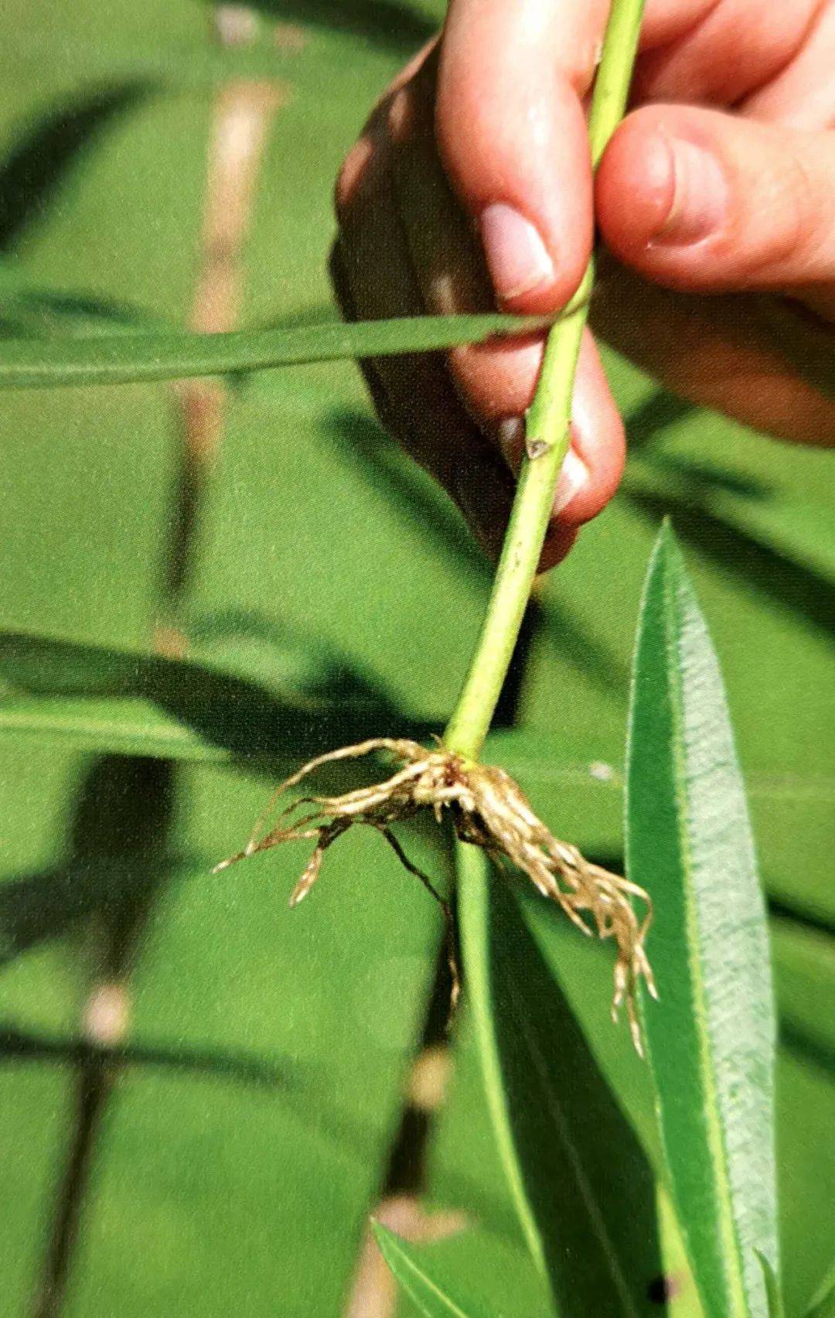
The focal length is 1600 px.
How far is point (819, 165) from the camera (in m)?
0.246
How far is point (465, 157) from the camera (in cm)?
24.6
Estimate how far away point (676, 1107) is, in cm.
20.0
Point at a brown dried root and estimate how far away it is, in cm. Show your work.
Location: (473, 824)
Endpoints: (299, 773), (647, 923)
Apparent size = √((647 - 299)² + (923 - 773)²) = 379 px
Physical size ≈ 4.6 cm
Distance from the camera = focal length · physical size / apparent size = 1600 · 4.6 / 379 = 19.4 cm
